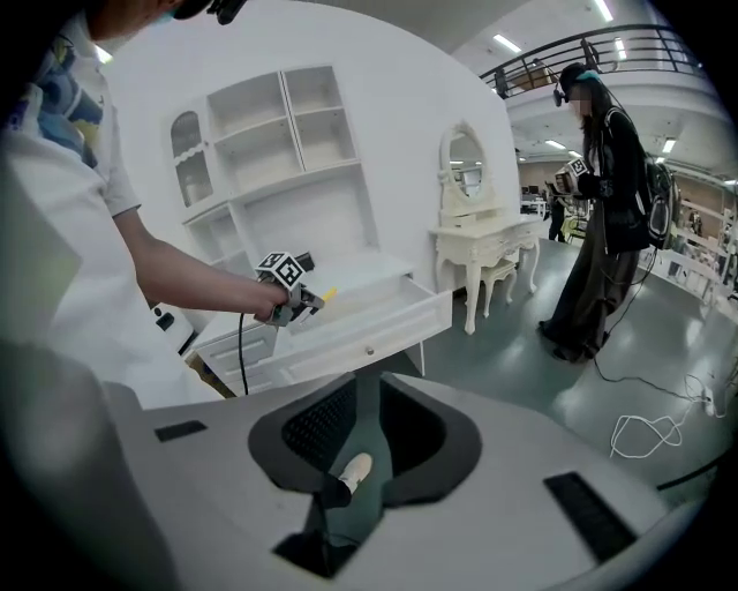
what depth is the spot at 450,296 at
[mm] approx. 514 mm
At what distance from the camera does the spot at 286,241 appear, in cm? approx. 99.8 cm
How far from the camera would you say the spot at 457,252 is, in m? approx. 1.119 m
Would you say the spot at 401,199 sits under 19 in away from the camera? no
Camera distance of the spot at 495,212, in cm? approx. 128.4 cm
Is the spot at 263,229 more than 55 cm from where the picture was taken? yes
